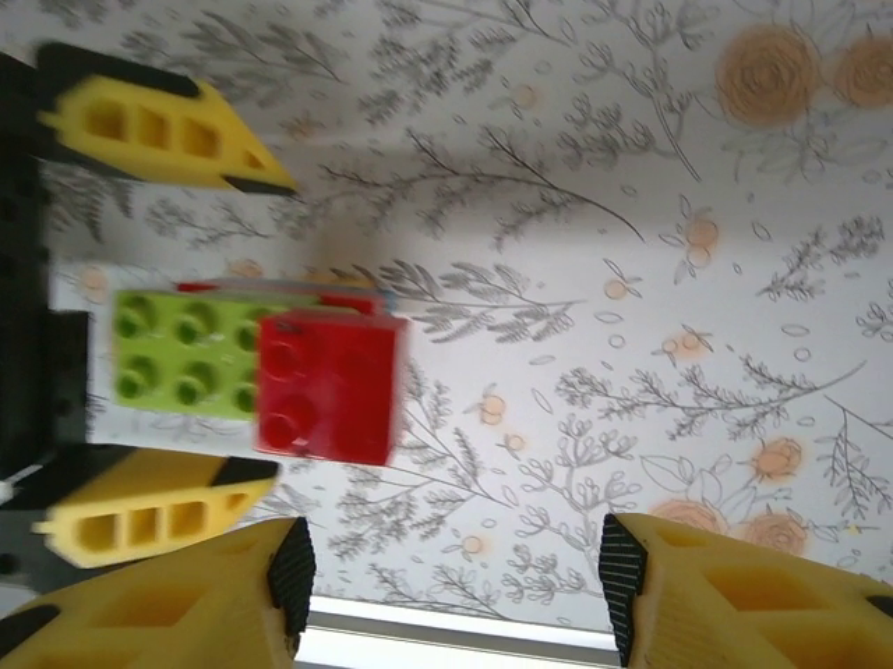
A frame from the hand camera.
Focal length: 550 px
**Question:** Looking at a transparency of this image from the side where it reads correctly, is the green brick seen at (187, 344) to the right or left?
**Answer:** left

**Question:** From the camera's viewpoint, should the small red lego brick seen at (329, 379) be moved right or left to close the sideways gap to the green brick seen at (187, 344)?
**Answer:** left

